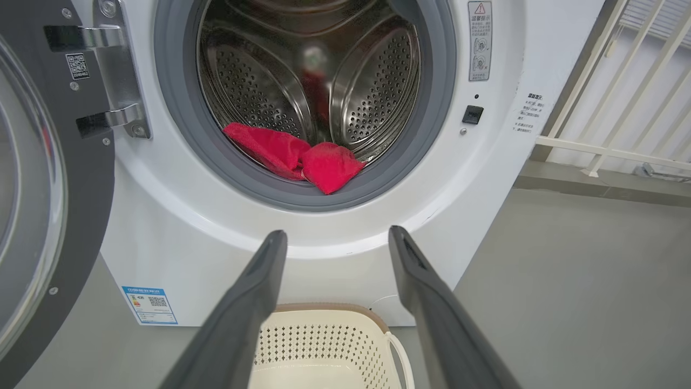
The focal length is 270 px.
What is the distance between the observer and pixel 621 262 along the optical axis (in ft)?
2.611

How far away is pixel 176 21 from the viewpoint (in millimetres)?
227

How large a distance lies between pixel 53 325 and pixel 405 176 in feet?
1.284

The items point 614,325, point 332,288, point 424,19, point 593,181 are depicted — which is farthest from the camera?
point 593,181

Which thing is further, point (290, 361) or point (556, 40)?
point (290, 361)

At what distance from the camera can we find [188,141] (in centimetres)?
28.8

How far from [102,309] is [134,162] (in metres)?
0.397

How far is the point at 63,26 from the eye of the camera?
17.8cm

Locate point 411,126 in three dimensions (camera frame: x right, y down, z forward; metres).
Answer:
(0.085, -0.078, 0.332)

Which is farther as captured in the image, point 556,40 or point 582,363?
point 582,363

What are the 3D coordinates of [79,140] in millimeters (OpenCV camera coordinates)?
(-214, -39, 205)

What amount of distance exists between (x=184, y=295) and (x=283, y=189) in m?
0.248

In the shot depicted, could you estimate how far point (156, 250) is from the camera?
0.355 meters

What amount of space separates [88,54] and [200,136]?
0.371ft

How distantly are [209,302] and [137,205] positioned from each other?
8.08 inches

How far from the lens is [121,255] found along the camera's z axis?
0.355 meters

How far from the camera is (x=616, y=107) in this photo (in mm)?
1022

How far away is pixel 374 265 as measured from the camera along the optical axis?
0.415 meters

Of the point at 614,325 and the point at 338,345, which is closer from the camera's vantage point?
the point at 338,345

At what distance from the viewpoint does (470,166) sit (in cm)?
34.2

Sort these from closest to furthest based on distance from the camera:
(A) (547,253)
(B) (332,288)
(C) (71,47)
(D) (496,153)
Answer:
1. (C) (71,47)
2. (D) (496,153)
3. (B) (332,288)
4. (A) (547,253)

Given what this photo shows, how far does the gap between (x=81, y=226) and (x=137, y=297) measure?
252 millimetres

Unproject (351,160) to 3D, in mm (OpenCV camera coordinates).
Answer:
(12, -44, 415)
